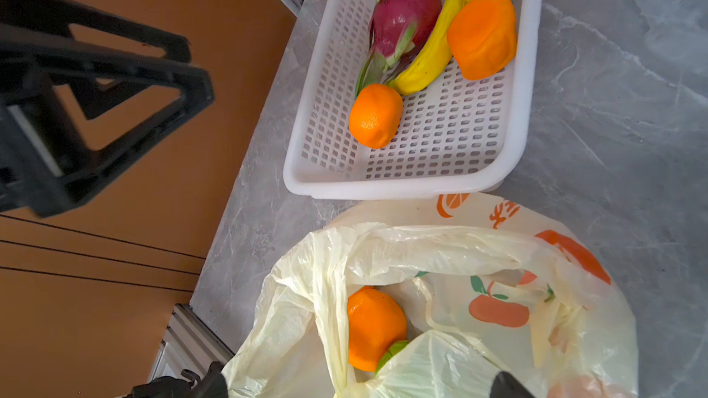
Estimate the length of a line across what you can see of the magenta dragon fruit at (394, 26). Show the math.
Real span ≈ 7.8 cm
Edge pixels: (370, 21), (429, 35)
Span in pixels = √((429 - 370)² + (35 - 21)²) = 61 px
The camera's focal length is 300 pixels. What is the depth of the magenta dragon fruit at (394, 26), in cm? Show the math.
Depth = focal length · real span / span in pixels = 300 · 7.8 / 61 = 38.4 cm
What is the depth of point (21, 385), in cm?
50.6
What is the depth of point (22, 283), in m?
0.485
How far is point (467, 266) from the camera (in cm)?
15.4
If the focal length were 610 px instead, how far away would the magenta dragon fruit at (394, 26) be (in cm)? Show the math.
Depth = focal length · real span / span in pixels = 610 · 7.8 / 61 = 78.0 cm
